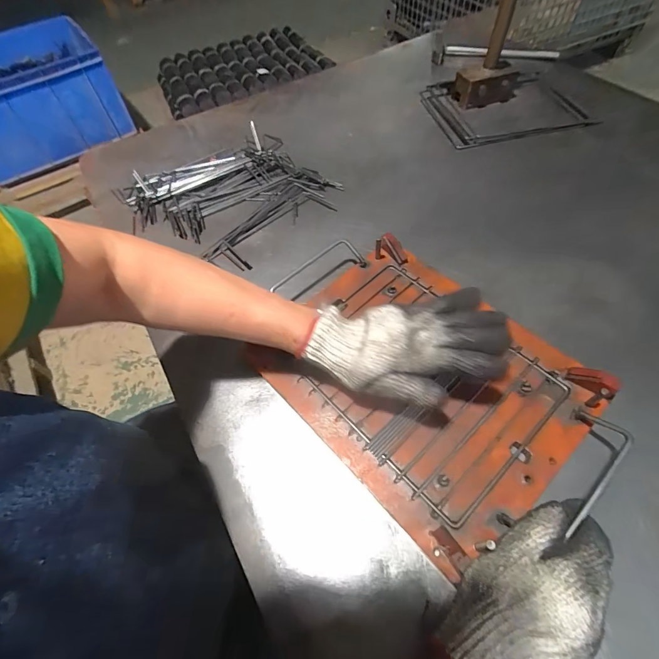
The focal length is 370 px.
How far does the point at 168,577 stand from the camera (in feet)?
0.802

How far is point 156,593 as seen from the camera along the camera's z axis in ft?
0.752

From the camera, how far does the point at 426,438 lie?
35.8 cm

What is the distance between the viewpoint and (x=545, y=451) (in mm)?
345

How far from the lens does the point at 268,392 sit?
0.414 m

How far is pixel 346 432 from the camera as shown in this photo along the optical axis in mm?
368

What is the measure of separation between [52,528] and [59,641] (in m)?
0.049

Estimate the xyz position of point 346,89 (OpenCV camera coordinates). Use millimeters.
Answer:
(37, -512, 779)

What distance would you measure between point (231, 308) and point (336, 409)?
0.496 feet

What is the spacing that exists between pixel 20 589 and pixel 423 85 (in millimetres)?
920

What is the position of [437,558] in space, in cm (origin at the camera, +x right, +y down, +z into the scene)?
(9.1, 19.3, 30.8)

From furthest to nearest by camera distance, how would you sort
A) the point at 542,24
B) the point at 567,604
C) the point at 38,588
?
the point at 542,24 → the point at 567,604 → the point at 38,588

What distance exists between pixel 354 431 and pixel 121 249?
265 mm

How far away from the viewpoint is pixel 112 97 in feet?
5.686

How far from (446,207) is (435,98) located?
337 mm

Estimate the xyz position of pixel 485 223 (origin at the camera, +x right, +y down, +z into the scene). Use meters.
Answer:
(0.235, -0.161, 0.553)

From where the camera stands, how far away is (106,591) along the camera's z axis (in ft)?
0.651

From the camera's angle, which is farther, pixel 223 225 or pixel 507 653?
pixel 223 225

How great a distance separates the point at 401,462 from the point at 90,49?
2.331 m

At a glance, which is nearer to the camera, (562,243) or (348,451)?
(348,451)

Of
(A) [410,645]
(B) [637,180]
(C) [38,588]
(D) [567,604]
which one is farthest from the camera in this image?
(B) [637,180]

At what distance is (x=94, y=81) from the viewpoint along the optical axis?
1.703 m

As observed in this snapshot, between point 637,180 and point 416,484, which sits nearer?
point 416,484
